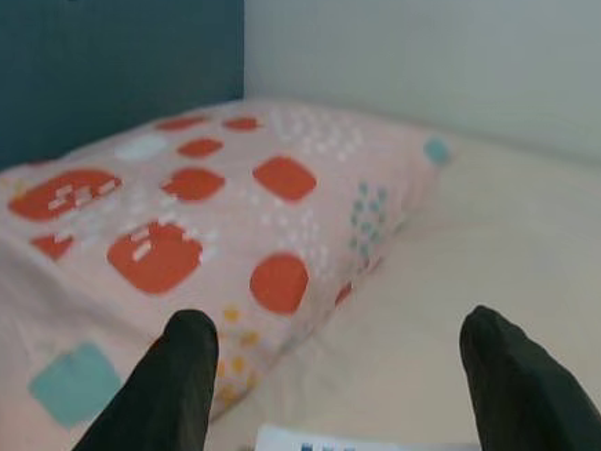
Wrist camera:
Tell me the distance from the viewpoint to pixel [35, 301]. Use mm. Answer in JSON.
Answer:
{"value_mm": 385}
Tell me the distance from the viewpoint to pixel [553, 93]. Use mm. Answer in JSON.
Answer:
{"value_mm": 896}
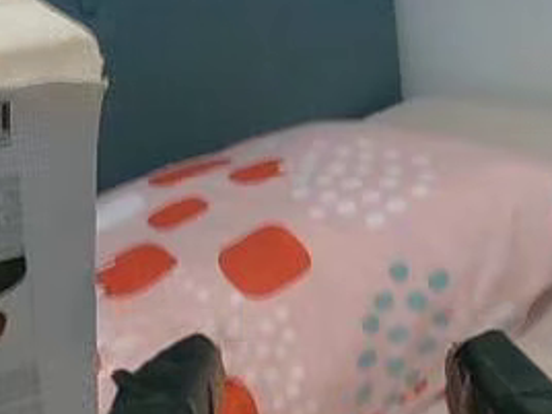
Tell me the distance from the viewpoint to pixel [281, 277]. Use mm. Answer in JSON.
Answer:
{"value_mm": 561}
Tell me the distance from the viewpoint to pixel [404, 3]. Use mm. Answer in JSON.
Answer:
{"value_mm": 1045}
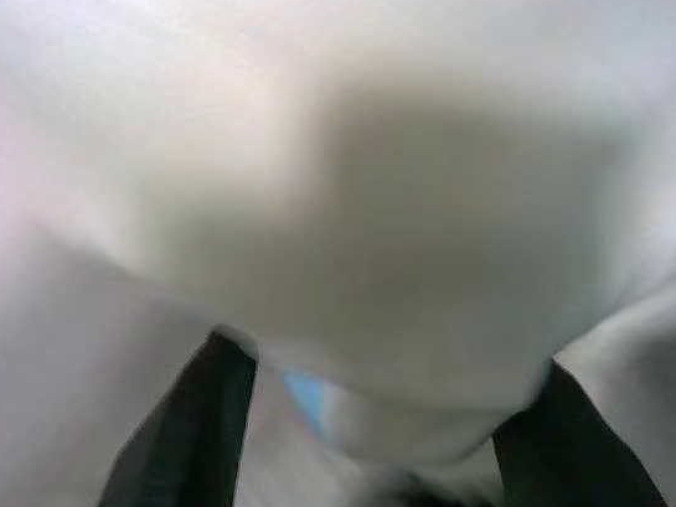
Tell me the distance from the viewpoint to pixel [418, 458]. Use mm. Answer in JSON.
Answer:
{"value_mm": 74}
Tell me the distance from the viewpoint to pixel [392, 397]. Use mm. Answer in JSON.
Answer:
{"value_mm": 69}
